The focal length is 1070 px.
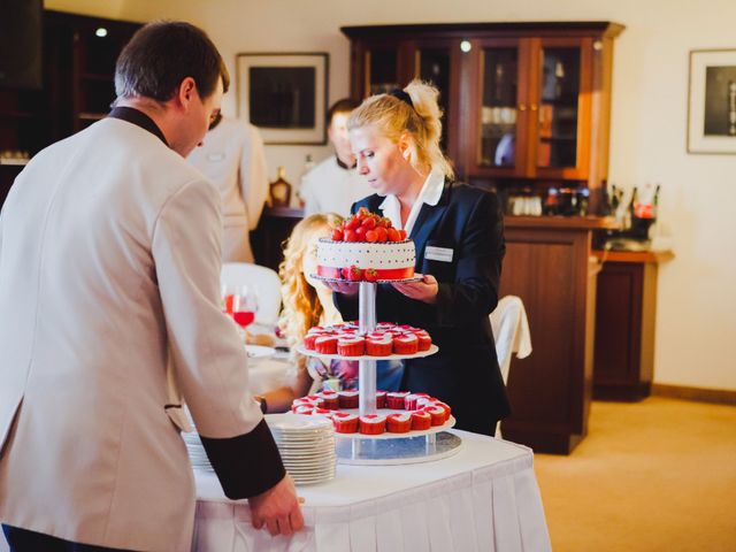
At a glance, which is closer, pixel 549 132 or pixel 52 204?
pixel 52 204

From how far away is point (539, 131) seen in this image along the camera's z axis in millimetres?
6547

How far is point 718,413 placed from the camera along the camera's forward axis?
6.21 m

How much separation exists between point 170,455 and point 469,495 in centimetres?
67

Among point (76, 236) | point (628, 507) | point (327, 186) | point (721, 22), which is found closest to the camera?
point (76, 236)

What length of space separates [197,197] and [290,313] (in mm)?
1654

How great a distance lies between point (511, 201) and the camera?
6.60 m

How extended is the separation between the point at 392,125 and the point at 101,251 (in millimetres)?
1078

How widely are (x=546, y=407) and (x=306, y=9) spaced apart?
138 inches

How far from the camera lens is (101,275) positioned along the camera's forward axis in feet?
5.02

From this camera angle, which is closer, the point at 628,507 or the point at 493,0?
the point at 628,507

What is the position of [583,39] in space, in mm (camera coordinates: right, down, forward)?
(1290, -1414, 6410)

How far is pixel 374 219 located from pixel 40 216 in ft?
2.61

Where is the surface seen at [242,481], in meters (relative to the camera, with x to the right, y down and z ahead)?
(-0.19, 0.32, 1.65)

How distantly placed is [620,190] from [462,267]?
14.3 feet

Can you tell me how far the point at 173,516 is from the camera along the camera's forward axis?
1.61 m

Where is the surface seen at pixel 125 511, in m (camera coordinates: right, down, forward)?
(-0.35, 0.34, 1.56)

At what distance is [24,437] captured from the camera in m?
1.56

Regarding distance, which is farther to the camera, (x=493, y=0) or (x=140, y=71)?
(x=493, y=0)

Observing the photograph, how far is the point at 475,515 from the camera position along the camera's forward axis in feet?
6.73

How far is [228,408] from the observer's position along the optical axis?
1.60m

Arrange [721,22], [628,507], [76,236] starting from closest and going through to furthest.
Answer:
1. [76,236]
2. [628,507]
3. [721,22]

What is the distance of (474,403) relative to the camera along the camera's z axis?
247 cm
